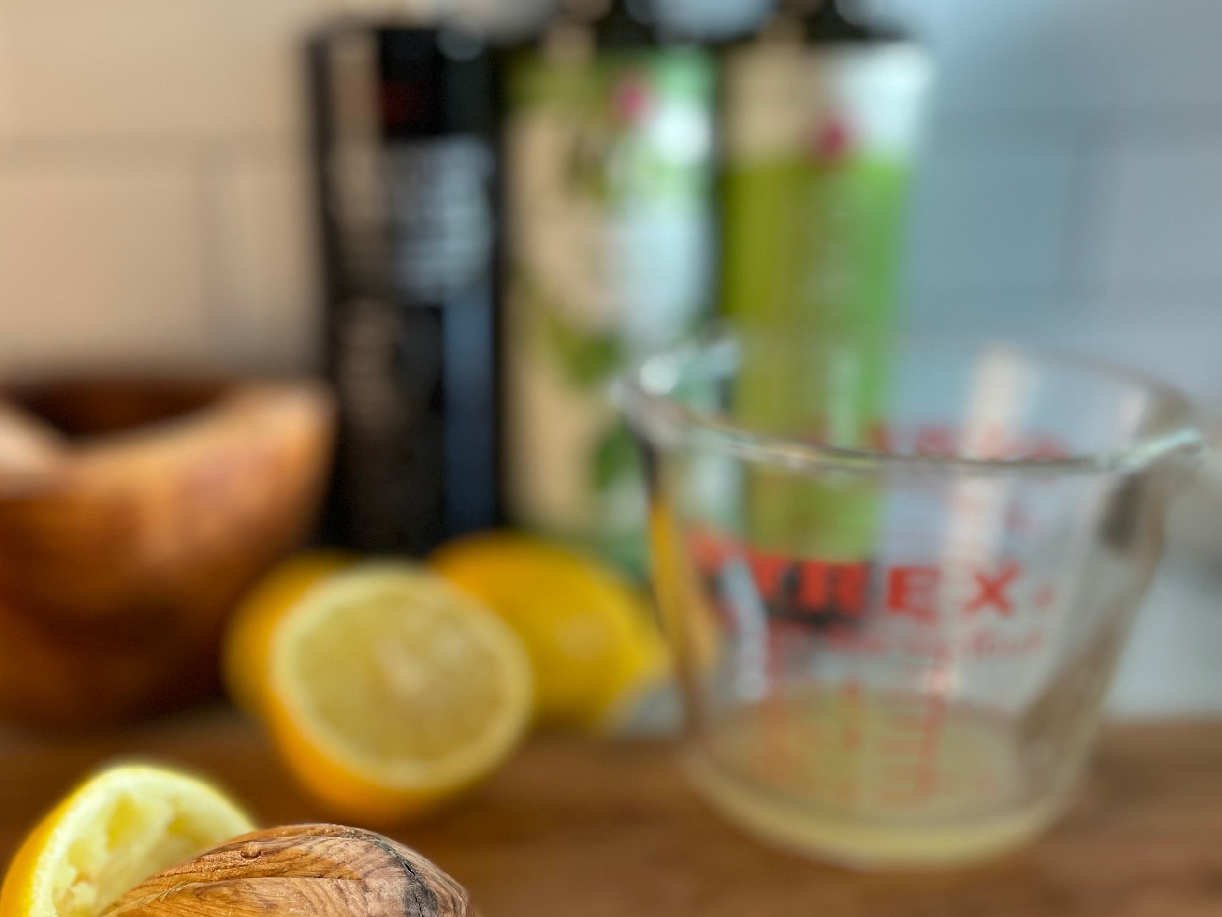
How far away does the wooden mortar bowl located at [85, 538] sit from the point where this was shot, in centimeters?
About 43.9 centimeters

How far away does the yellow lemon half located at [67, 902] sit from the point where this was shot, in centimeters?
About 33.1 centimeters

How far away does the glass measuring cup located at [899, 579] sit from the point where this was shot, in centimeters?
About 40.0 centimeters

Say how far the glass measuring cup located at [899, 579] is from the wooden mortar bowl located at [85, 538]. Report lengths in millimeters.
About 172 millimeters

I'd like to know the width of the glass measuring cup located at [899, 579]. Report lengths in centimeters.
About 10.9 centimeters

